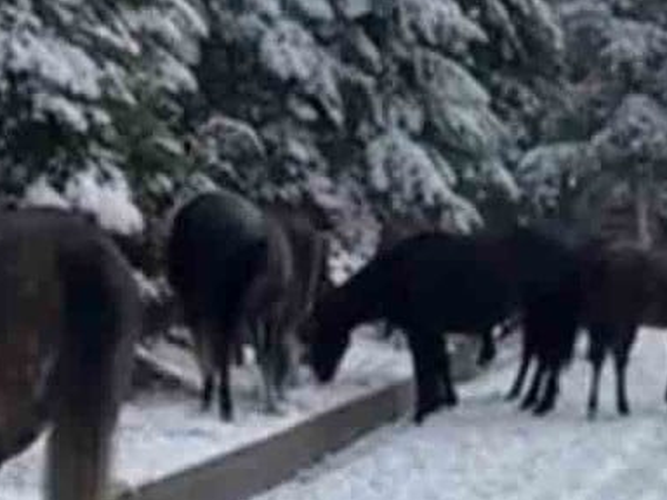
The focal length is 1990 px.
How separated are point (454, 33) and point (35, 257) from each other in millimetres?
14275

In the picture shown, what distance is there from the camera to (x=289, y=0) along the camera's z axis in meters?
18.6

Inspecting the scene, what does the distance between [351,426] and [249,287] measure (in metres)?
1.94

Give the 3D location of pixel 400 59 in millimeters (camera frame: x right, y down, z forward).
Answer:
(666, -1908, 20119)

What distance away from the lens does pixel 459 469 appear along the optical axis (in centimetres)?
1277

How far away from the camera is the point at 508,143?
79.6 feet

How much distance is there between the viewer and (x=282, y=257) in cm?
1393

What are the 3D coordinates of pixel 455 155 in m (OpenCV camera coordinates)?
(1.30, -1.01, 21.44)

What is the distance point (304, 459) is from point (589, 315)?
438 centimetres

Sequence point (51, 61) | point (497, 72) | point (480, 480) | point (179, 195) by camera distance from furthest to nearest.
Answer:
point (497, 72)
point (179, 195)
point (480, 480)
point (51, 61)

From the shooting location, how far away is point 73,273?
244 inches

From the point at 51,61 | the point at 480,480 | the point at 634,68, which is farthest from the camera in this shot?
the point at 634,68

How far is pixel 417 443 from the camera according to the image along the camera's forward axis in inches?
563

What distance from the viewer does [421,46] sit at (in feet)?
67.2

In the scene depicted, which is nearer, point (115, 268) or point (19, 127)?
point (115, 268)

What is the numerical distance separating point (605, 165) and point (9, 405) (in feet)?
114

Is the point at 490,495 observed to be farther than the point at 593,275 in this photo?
No

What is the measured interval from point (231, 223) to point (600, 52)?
2728cm

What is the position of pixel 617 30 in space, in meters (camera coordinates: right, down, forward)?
(5.57, -4.32, 39.80)

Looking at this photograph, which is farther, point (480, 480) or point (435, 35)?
point (435, 35)

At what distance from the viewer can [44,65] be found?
9.86 metres

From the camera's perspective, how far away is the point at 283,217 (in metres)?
15.5

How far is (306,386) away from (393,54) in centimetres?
497
